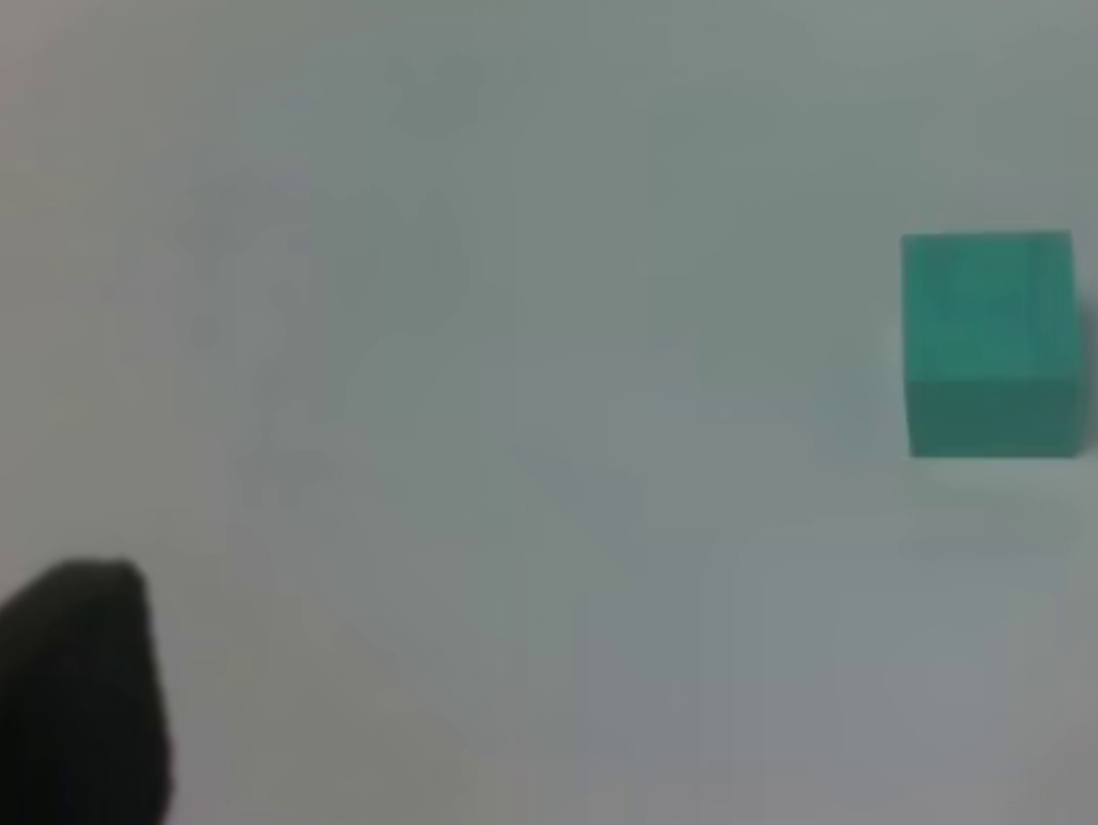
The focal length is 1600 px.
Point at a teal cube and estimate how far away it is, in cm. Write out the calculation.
Location: (994, 337)
Opposite edges: (995, 235), (995, 455)
Size in pixels = 455 - 235 = 220 px
True size ≈ 5.2 cm
Distance = focal length * true size / size in pixels = 1600 * 5.2 / 220 = 37.8 cm
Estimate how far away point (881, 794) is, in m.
0.341
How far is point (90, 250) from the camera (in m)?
0.473
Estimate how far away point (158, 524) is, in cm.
41.1
